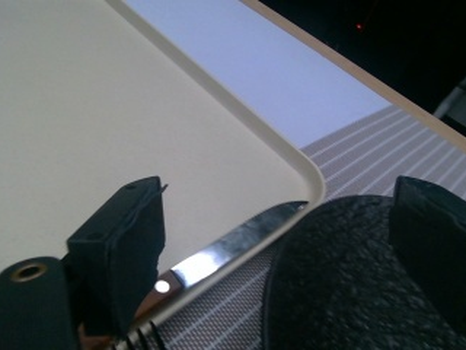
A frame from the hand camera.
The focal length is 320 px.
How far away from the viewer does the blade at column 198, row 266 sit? 169 mm.
